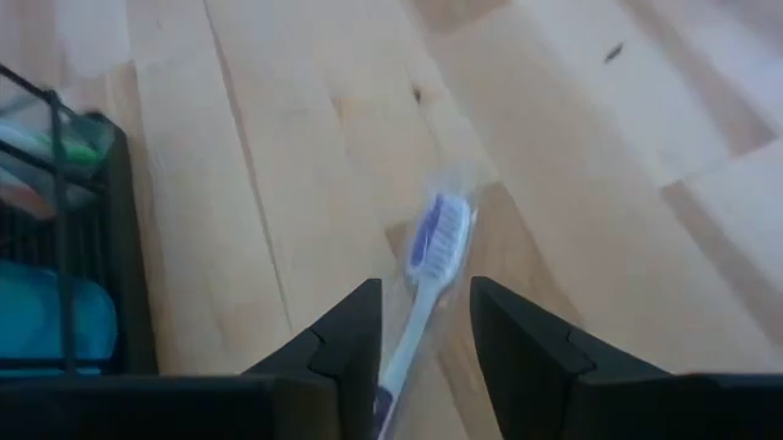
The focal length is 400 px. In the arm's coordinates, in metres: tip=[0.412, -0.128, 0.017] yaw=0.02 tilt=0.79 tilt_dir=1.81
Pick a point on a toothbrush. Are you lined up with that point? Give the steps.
Toothbrush: at (438, 248)
Spot straight below the gripper: (441, 310)
Gap right in the picture ≈ 0.000 m
Gap up in the picture ≈ 0.020 m
Picture right, in the arm's axes = (cos(yaw), sin(yaw)) = (cos(0.02), sin(0.02)) = (1.000, 0.020)
Picture up, in the arm's axes = (-sin(yaw), cos(yaw)) = (-0.020, 1.000)
Move = gap right × picture right + gap up × picture up = 0.000 × (1.000, 0.020) + 0.020 × (-0.020, 1.000) = (0.000, 0.020) m
New position = tip + move = (0.412, -0.128) + (0.000, 0.020) = (0.412, -0.108) m
Distance to move = √(0.000² + 0.020²) = 0.02000 m
Lined up (within 0.02 m)? 0.02000 ≥ 0.02, so no
